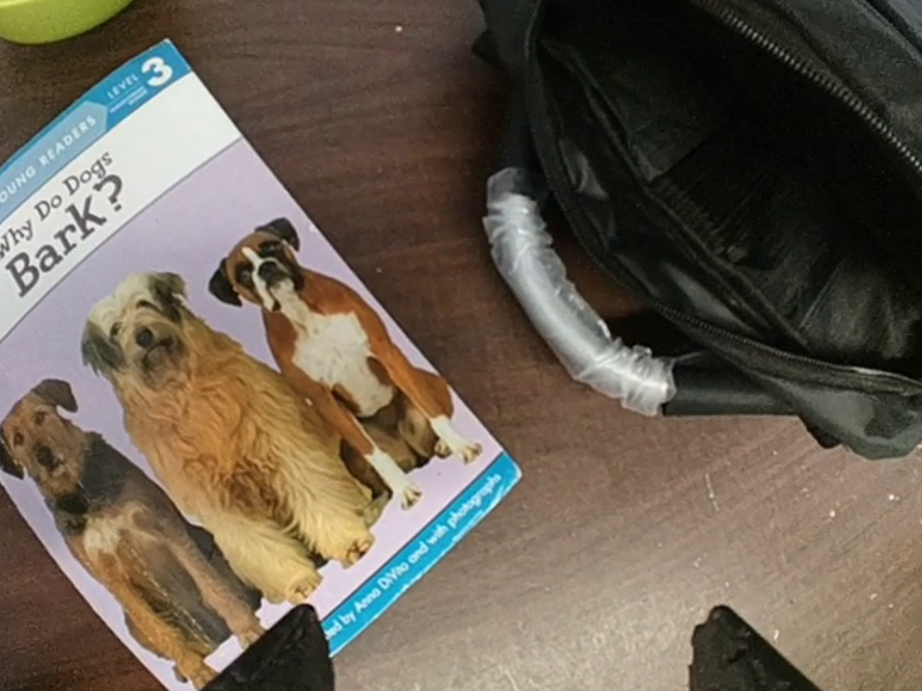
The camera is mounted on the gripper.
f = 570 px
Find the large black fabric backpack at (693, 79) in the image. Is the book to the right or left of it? Left.
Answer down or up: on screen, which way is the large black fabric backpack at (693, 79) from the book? Up.
